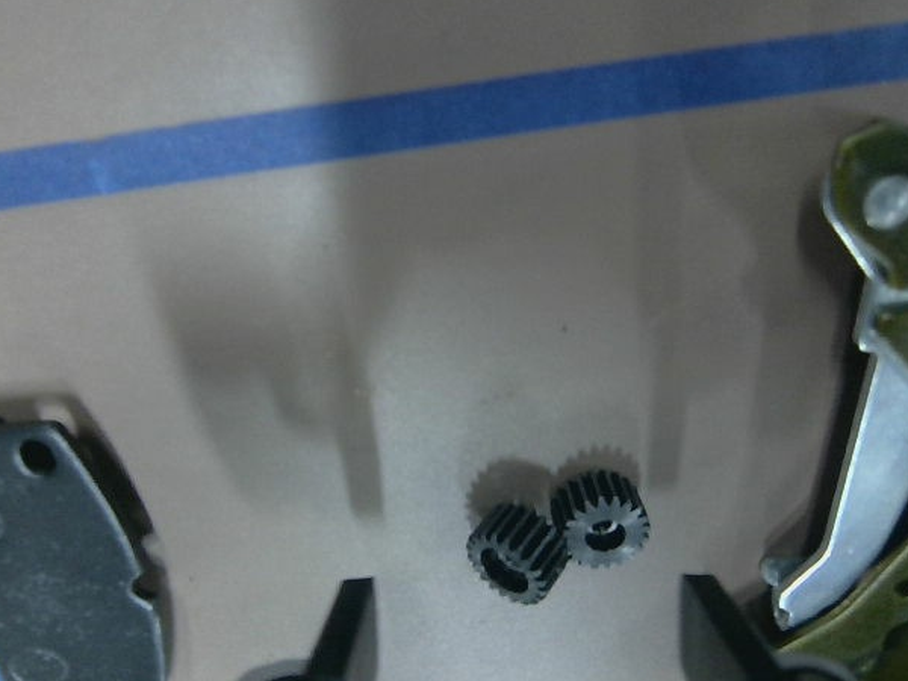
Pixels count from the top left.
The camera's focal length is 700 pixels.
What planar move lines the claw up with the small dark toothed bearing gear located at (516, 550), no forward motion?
0.002 metres to the left and 0.014 metres up should do it.
